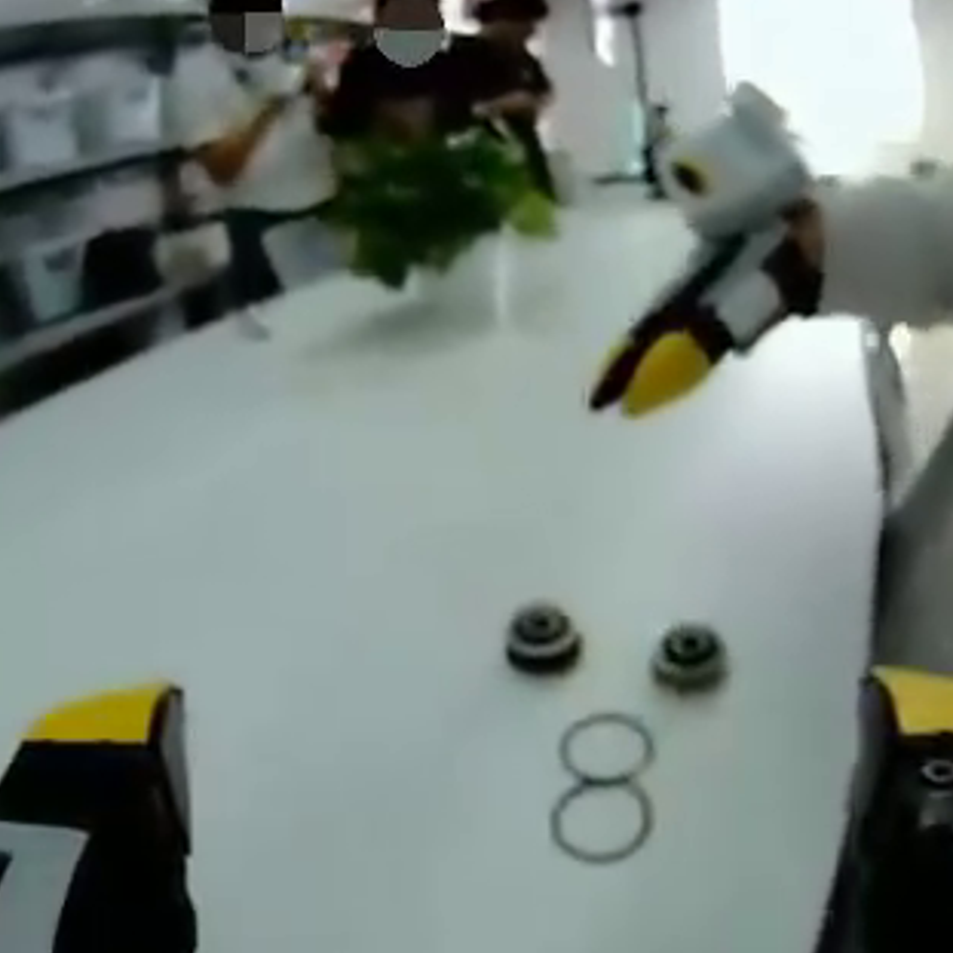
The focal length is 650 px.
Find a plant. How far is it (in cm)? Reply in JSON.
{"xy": [415, 203], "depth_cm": 88.2}
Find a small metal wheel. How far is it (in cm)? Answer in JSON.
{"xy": [543, 645], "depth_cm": 33.1}
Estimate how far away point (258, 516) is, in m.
0.52
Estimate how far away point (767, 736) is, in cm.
26.7
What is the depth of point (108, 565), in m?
0.46
